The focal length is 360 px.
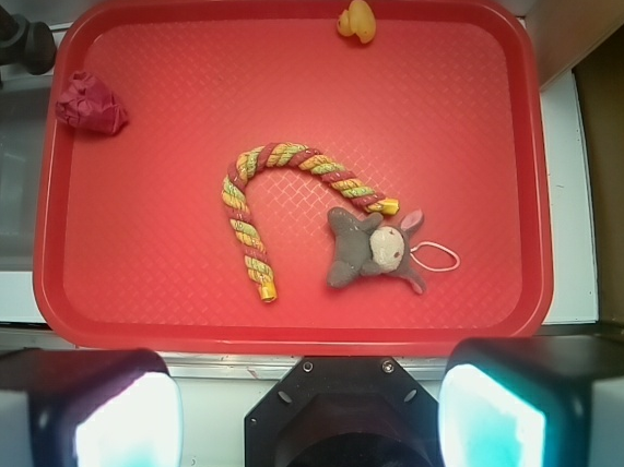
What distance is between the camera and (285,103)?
310 mm

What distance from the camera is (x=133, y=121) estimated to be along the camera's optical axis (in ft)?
1.005

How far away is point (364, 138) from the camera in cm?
30.7

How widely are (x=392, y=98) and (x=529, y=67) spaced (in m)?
0.120

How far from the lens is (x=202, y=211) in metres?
0.298

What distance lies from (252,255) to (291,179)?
0.071 meters

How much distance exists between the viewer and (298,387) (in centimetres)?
27.1

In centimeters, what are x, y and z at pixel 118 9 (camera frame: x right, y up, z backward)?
(-17.2, 20.2, -30.3)

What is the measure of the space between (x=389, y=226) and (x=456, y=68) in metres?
0.155

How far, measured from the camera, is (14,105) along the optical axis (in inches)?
12.50

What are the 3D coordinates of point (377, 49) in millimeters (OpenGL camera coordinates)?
(58, 162, -317)

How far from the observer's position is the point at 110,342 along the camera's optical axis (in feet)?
0.895

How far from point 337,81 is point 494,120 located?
0.459ft

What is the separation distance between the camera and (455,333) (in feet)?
0.926
